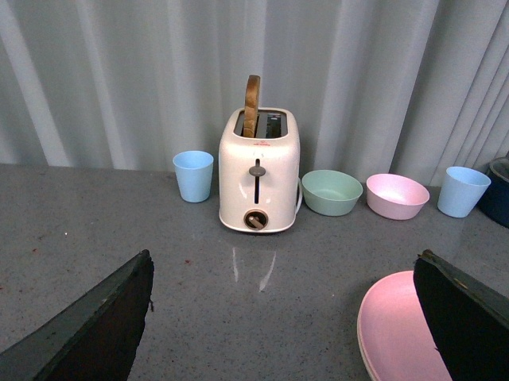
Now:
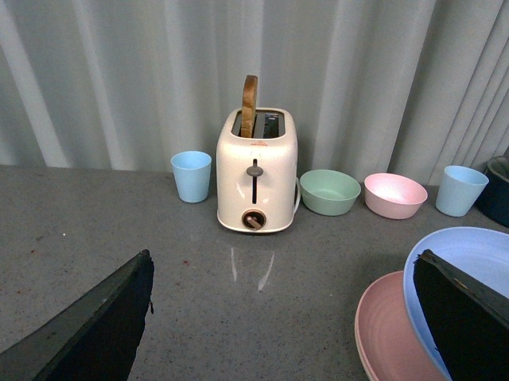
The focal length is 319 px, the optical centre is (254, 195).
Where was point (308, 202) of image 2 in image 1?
[310, 203]
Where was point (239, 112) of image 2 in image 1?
[242, 112]
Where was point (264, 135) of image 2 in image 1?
[266, 135]
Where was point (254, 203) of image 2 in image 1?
[256, 203]
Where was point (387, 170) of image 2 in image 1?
[389, 171]
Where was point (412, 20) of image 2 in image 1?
[415, 20]
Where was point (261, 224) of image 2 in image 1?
[263, 224]
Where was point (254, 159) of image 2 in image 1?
[257, 159]
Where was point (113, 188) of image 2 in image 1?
[115, 187]
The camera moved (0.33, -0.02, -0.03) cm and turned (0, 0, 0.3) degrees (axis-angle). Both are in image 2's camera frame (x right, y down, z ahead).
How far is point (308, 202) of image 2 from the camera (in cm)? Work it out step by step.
Match in image 1: (310, 203)
Lens distortion: small
Corrected for the turn = (310, 203) rotated by (0, 0, -0.3) degrees = (310, 203)
Parallax in x = 310 − 308 = 2 px, too small to triangulate
Depth ≈ 63.0 cm
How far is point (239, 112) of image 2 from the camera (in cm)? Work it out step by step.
Match in image 1: (242, 112)
Lens distortion: small
Corrected for the turn = (242, 112) rotated by (0, 0, -0.3) degrees = (242, 112)
Parallax in x = 242 − 239 = 3 px, too small to triangulate
Depth ≈ 62.0 cm
